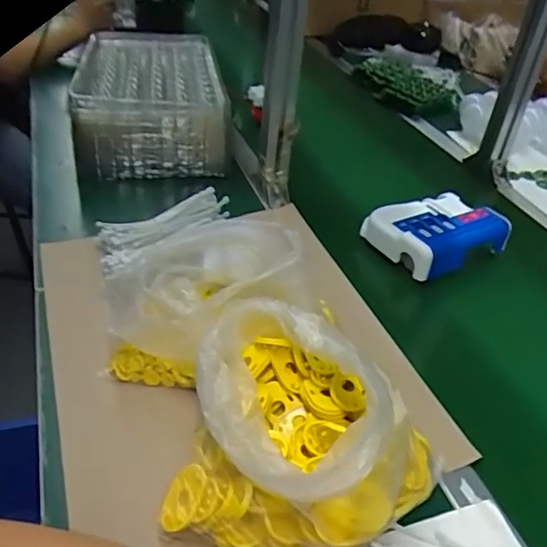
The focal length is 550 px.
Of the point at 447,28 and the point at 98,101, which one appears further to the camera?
the point at 447,28

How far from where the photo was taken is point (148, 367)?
1.856ft

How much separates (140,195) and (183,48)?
1.249 ft

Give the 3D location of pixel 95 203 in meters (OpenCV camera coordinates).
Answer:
(-0.292, -0.115, 0.905)

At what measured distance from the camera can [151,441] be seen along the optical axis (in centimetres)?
56.7

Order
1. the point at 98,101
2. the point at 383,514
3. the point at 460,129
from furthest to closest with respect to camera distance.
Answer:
the point at 460,129 → the point at 98,101 → the point at 383,514

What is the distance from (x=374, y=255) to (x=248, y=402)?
42.0 centimetres

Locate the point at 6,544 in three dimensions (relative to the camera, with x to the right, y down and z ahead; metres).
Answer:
(-0.184, 0.187, 0.380)

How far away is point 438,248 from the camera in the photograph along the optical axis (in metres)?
0.750

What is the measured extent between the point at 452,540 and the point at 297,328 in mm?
226

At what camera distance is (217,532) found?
1.463 ft

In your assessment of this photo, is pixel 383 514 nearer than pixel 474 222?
Yes

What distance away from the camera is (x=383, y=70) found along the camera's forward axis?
1.488 meters

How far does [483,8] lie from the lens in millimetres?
2052

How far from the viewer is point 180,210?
0.766 metres

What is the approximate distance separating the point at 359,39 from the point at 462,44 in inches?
13.84

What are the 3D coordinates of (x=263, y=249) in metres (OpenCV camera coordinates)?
(-0.011, -0.026, 0.613)

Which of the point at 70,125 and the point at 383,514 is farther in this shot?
the point at 70,125

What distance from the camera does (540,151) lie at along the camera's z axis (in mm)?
1178

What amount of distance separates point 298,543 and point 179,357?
0.213 meters

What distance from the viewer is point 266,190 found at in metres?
0.878

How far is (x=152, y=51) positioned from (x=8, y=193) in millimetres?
477

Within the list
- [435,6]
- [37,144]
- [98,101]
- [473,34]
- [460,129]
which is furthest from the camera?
[435,6]
